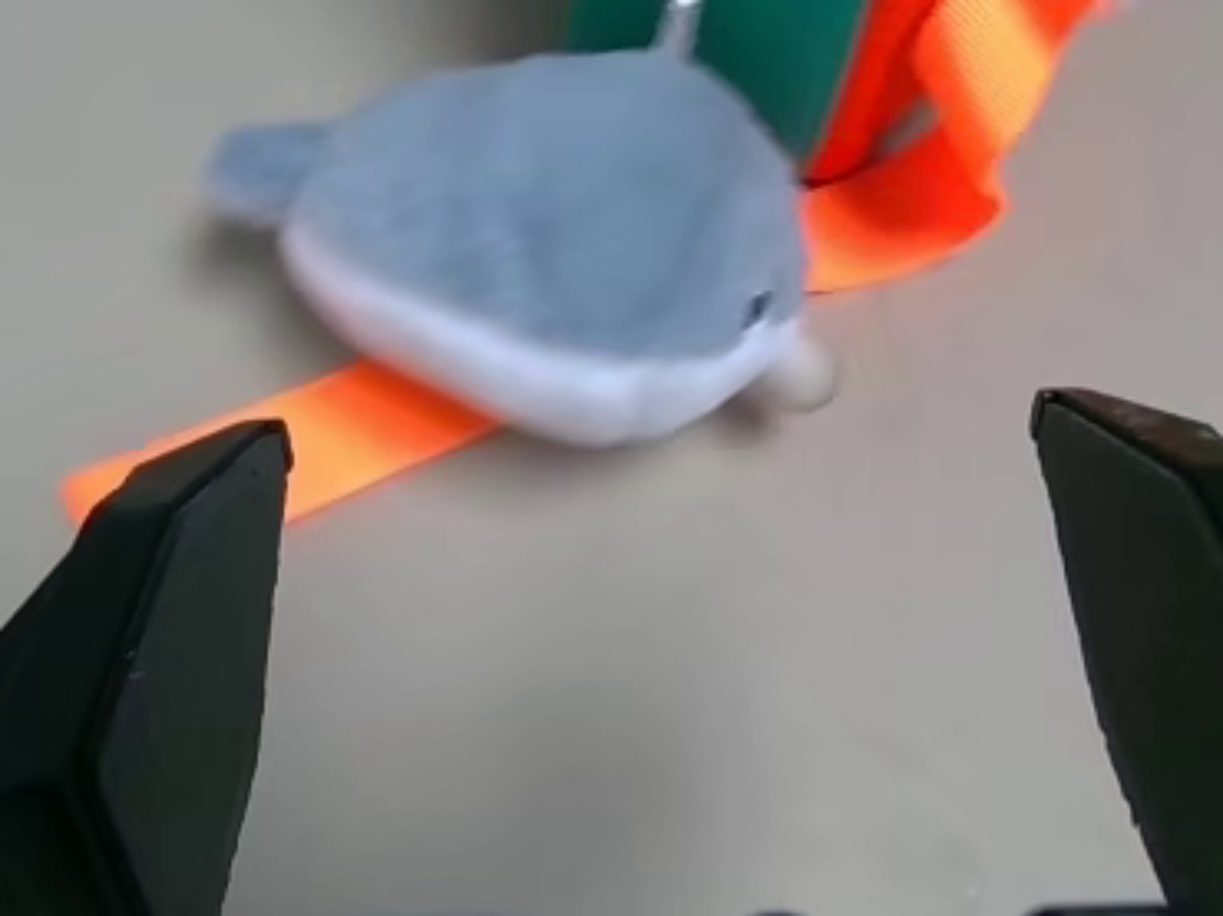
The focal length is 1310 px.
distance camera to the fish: 20.9 cm
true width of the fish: 8.0 cm
